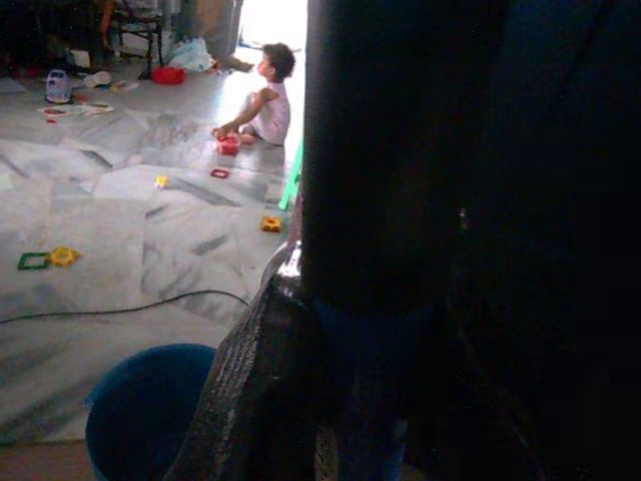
Prompt: Which is farther from the spot the photo was taken from, the point at (18, 265) or the point at (380, 339)?
Response: the point at (18, 265)

Prompt: In this picture, how far from the camera is the point at (367, 326)? Answer in cm.
Response: approx. 6.4 centimetres

Prompt: camera distance: the point at (83, 357) less than the point at (294, 349)?
Response: no

Prompt: In this image, is the point at (322, 322) over 3.6 centimetres away from the camera?
Response: yes

Prompt: what is distance of the point at (351, 296) to the camera
Answer in cm.
Response: approx. 6.2 centimetres

